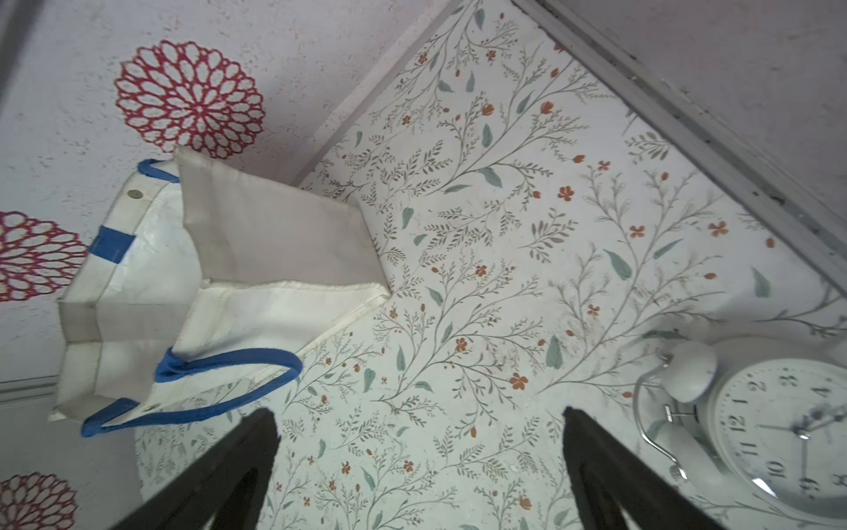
Operator: When the white alarm clock at pixel 760,435 and the blue handle at pixel 172,369 are slid together sideways, which edge of the blue handle at pixel 172,369 makes contact, right or left? Return JSON.
Robot: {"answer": "right"}
Operator: Along the camera's left-right direction, which way would the white alarm clock at pixel 760,435 have to move to get closer to the blue handle at pixel 172,369: left or right? Return JSON.
Robot: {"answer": "left"}
